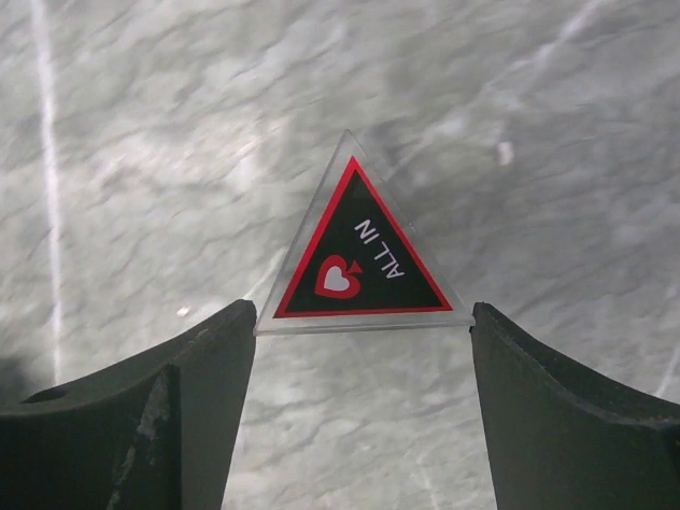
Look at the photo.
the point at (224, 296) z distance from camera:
7 inches.
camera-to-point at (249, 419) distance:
8 inches.
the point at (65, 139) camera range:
7 inches.
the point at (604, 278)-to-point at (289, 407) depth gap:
1 inch.
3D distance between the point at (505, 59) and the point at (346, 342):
4 inches.
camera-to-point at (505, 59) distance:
6 inches.
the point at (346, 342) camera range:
7 inches.
